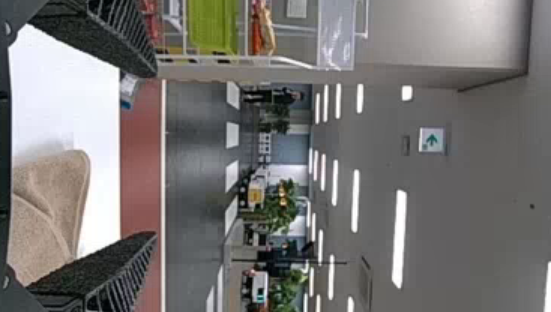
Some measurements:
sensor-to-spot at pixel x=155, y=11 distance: 4.9ft
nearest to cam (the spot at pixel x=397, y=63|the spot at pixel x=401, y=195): the spot at pixel x=397, y=63
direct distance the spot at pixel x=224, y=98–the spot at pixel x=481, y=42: 16.3ft
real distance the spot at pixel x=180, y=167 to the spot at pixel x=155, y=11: 7.8ft
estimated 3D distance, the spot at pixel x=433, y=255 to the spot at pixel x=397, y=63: 7.3ft
